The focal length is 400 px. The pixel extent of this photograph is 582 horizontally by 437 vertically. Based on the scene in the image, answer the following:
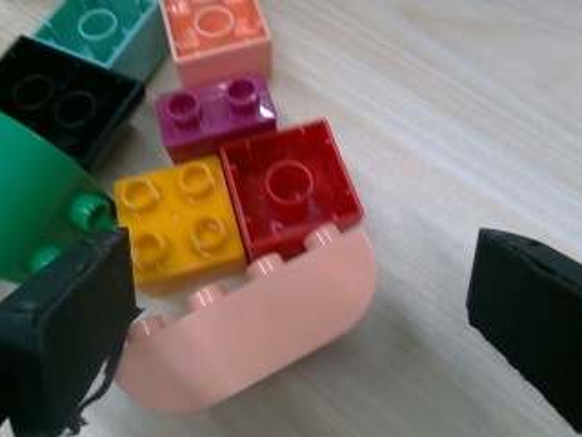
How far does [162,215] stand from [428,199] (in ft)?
0.276

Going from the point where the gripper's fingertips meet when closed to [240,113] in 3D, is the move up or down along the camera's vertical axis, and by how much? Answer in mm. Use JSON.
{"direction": "up", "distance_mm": 36}

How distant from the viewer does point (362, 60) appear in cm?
15.2

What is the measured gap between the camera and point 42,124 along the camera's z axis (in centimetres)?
11.6

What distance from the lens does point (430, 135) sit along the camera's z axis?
0.141m

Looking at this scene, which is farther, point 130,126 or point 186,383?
point 130,126

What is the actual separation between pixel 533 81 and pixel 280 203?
113mm

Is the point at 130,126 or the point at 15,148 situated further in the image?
the point at 130,126

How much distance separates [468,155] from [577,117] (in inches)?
1.71

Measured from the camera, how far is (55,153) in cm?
9.0

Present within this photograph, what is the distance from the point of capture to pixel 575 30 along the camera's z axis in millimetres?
161

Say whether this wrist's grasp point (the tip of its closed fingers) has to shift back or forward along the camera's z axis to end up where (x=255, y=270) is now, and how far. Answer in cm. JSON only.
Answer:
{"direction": "back", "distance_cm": 2.4}

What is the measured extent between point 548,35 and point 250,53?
118mm

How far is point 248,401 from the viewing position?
0.108 metres

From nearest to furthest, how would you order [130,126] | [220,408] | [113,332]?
[113,332] < [220,408] < [130,126]

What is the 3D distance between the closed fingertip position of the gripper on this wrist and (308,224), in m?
0.009

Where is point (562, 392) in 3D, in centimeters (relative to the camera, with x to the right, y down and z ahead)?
(4.6, 2.9, 6.9)

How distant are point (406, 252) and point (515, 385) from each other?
0.150 ft

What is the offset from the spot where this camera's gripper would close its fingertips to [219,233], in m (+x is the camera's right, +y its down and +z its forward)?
(-0.020, -0.002, -0.009)

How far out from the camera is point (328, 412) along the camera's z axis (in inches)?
4.26

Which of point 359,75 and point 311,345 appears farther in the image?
point 359,75

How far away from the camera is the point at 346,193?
107 mm

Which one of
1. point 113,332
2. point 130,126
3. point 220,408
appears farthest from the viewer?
point 130,126

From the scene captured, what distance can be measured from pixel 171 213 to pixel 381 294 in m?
0.066

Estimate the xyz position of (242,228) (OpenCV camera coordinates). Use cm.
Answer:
(-1.3, 0.3, 10.3)

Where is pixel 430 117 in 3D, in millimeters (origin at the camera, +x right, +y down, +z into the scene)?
(49, -36, 144)

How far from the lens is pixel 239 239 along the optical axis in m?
0.104
